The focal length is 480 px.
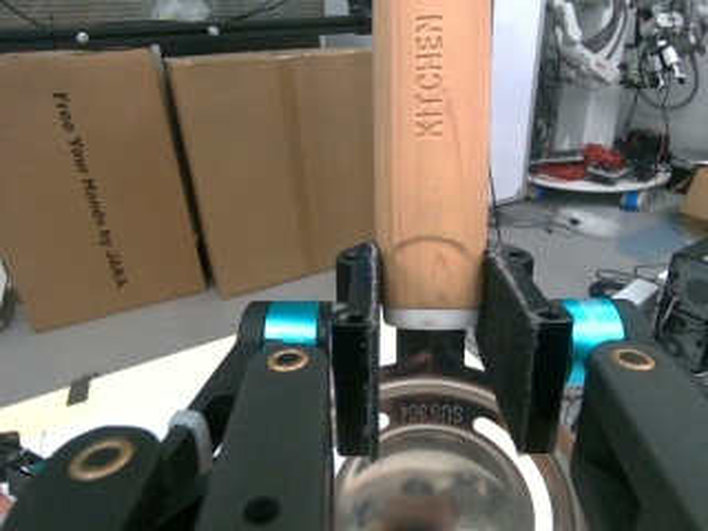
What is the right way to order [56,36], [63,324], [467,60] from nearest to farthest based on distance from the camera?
1. [467,60]
2. [56,36]
3. [63,324]

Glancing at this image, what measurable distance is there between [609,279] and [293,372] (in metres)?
2.133

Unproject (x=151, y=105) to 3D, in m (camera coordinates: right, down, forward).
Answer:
(-0.683, -0.543, 1.659)

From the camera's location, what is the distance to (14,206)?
160.4cm

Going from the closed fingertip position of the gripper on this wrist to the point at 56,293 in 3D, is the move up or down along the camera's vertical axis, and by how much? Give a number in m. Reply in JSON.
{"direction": "down", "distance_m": 0.091}

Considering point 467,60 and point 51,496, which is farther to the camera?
point 467,60

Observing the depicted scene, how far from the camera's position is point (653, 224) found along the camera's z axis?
2.379 meters

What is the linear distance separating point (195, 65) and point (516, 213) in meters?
1.780

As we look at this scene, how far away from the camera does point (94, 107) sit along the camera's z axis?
5.220 ft

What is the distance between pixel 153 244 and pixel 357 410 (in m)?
1.917

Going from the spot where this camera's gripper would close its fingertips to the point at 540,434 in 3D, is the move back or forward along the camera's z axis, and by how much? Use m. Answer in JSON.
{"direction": "back", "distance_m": 0.032}

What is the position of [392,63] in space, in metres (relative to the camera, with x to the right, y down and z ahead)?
(0.008, -0.042, 0.099)

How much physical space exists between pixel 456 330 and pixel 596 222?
266.6 cm

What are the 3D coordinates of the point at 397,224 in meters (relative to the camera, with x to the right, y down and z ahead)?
(0.010, -0.009, 0.107)

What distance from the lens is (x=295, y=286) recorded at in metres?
2.039

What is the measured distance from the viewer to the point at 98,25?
3.268ft

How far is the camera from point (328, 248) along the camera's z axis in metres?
2.093

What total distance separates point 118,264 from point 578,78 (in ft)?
8.027

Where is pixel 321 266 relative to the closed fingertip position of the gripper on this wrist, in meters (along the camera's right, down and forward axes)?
(-0.152, -0.003, 2.002)

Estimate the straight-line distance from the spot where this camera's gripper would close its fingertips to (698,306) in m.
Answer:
1.584

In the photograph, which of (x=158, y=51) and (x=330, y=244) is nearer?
(x=158, y=51)

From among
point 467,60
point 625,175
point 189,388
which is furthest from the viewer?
point 625,175

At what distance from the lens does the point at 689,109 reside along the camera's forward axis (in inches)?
108.34

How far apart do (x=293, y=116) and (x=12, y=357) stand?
128.7 cm

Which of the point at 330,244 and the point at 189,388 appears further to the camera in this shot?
the point at 330,244

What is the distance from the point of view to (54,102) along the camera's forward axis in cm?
154.0

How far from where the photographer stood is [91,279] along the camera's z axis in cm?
179.5
